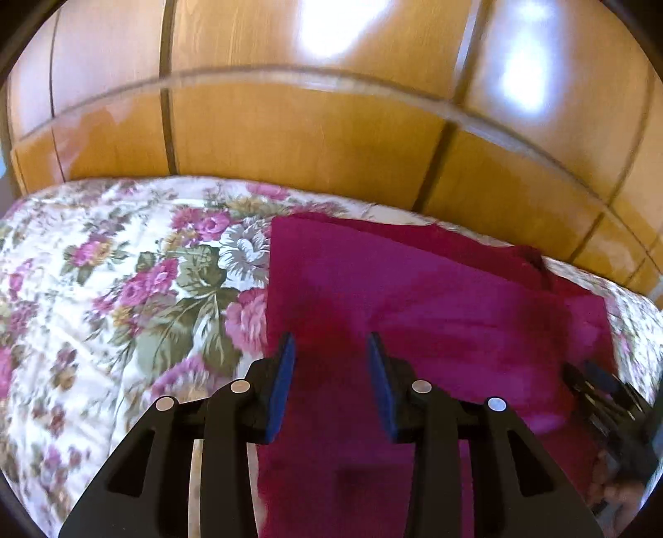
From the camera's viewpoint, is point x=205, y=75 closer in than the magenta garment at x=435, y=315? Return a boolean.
False

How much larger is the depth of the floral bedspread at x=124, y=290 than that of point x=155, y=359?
24 millimetres behind.

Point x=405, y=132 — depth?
Around 270 millimetres.

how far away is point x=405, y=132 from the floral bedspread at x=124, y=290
Close to 338 millimetres.

